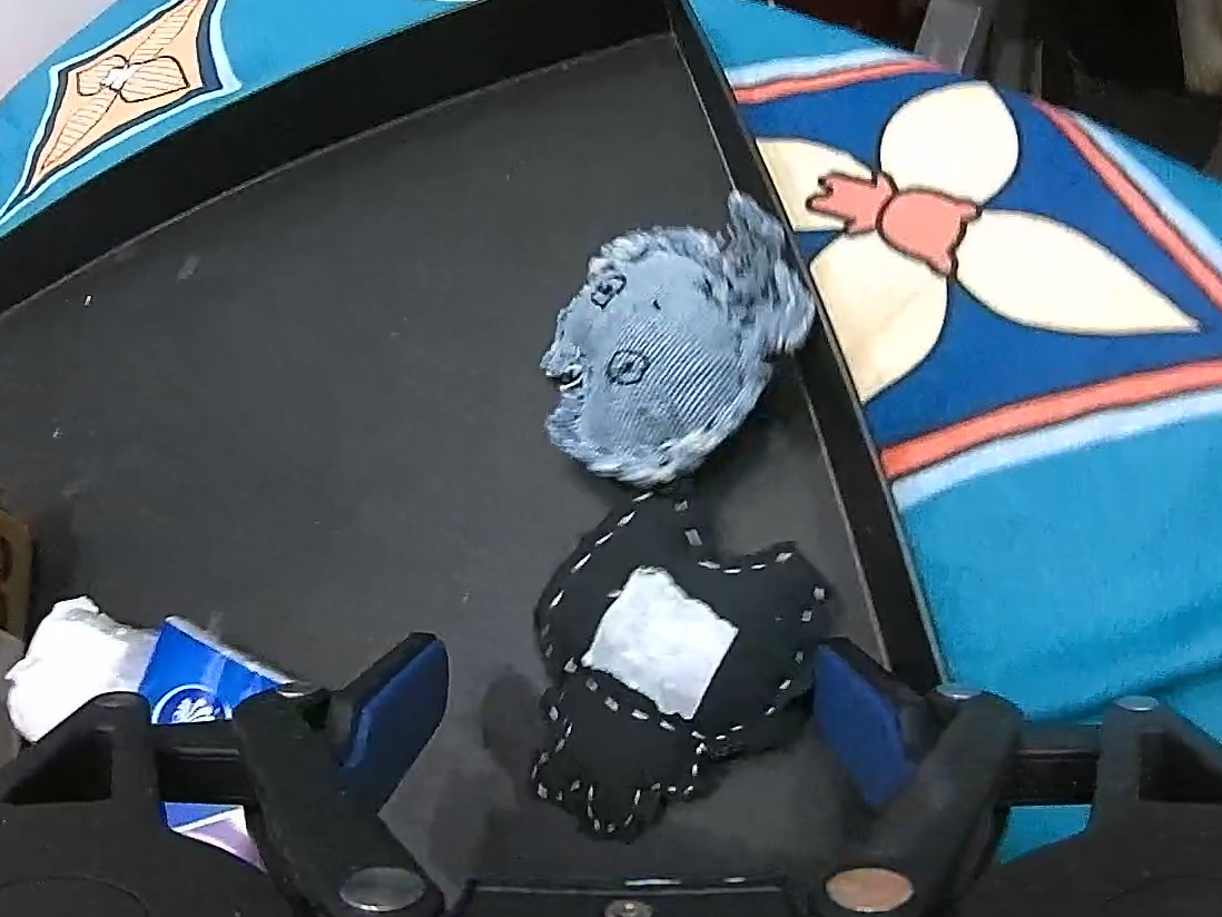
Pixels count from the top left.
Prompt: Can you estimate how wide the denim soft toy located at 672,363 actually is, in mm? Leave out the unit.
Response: 65

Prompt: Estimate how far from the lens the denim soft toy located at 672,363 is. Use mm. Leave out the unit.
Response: 171

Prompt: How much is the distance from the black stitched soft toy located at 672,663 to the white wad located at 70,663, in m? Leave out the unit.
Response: 0.143

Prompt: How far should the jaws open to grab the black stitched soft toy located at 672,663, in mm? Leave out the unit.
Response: 54

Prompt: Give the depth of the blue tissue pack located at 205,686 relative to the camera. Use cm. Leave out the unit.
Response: 15.7

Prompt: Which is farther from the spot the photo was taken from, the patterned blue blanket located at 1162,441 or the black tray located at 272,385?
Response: black tray

